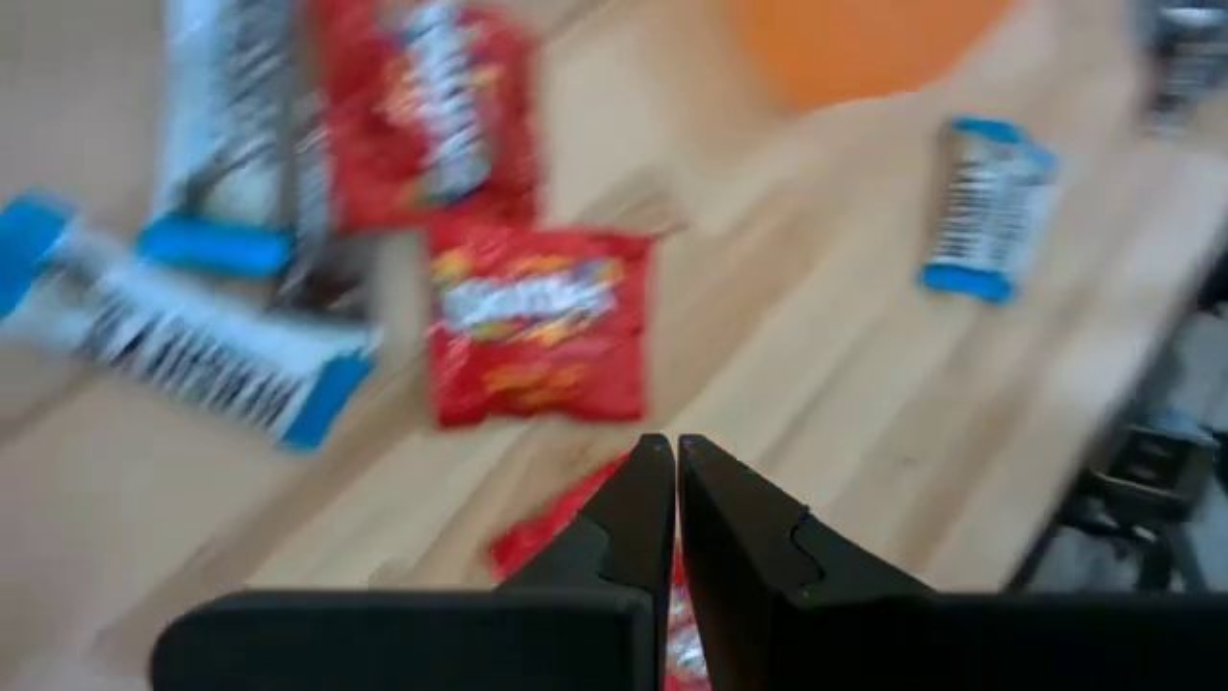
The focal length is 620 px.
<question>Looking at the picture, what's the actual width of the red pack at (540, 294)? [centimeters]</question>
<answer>7.7 centimeters</answer>
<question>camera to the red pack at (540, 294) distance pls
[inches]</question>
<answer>8.5 inches</answer>
